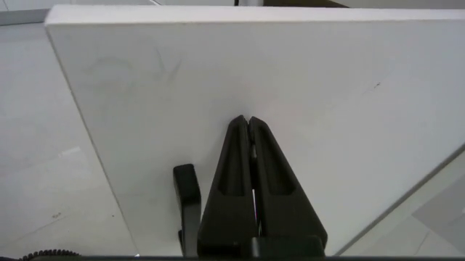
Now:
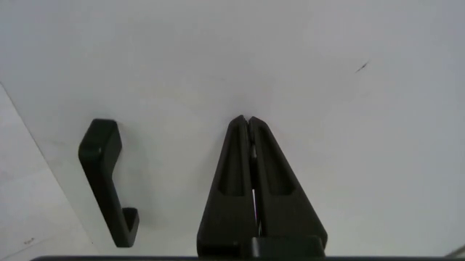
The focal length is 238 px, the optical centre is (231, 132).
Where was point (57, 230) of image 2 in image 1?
[79, 205]
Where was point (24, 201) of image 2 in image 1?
[47, 181]
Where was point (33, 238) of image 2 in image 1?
[60, 212]
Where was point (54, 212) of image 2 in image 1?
[75, 190]
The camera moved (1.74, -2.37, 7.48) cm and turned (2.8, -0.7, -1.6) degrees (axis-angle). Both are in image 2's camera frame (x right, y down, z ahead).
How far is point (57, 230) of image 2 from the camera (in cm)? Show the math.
In image 1: (79, 205)
Lens distortion: small
Without the rotation = (79, 205) rotated by (-2.8, 0.7, 1.6) degrees = (79, 213)
Parallax in x = 79 − 57 = 22 px
Pixels from centre = 79 − 231 = -152 px
Depth = (focal length × move right − pixels from centre × move ahead) / parallax = (238 × 1.74 − (-152) × 7.48) / 22 = (414.12 − (-1136.96)) / 22 = 1551.08 / 22 = 70.5 cm
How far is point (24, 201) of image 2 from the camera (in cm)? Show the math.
In image 1: (47, 181)
Lens distortion: small
Without the rotation = (47, 181) rotated by (-2.8, 0.7, 1.6) degrees = (48, 188)
Parallax in x = 48 − 24 = 24 px
Pixels from centre = 48 − 231 = -183 px
Depth = (focal length × move right − pixels from centre × move ahead) / parallax = (238 × 1.74 − (-183) × 7.48) / 24 = (414.12 − (-1368.84)) / 24 = 1782.96 / 24 = 74.3 cm
